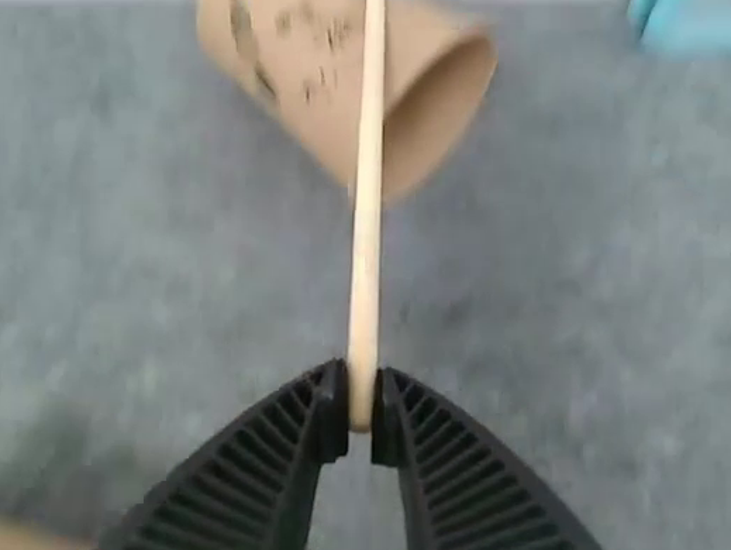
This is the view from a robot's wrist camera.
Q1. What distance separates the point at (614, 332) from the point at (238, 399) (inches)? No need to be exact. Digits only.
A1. 6

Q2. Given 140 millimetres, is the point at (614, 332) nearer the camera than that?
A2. Nope.

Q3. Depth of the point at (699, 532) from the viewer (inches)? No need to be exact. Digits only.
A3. 9

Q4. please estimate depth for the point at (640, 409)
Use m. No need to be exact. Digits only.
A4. 0.23

